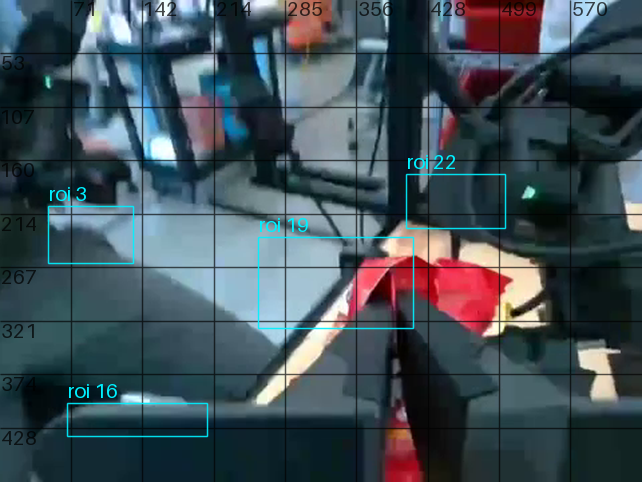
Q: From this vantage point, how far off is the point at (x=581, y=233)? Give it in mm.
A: 234 mm
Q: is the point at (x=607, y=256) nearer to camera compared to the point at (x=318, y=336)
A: yes
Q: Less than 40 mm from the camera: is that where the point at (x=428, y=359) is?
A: no
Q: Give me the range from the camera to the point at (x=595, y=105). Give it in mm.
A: 231 mm
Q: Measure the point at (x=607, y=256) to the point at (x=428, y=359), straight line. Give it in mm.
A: 194 mm
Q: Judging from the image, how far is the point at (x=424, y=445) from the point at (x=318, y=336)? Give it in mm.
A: 405 mm
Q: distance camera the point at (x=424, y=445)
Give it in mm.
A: 75 mm
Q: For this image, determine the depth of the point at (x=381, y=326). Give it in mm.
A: 83 mm
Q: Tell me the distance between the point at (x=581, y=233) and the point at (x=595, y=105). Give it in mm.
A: 73 mm
